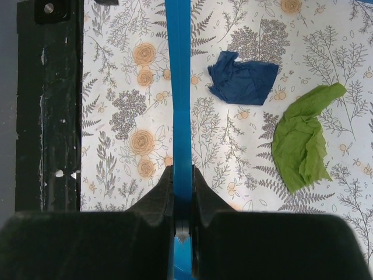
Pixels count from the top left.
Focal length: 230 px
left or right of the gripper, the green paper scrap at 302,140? right
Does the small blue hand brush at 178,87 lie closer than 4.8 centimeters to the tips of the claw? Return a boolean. false
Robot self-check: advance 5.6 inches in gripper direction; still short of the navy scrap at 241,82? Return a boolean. true
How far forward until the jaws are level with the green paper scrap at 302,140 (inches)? 4.8 inches
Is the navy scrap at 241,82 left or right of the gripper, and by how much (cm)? 8.1 centimeters right
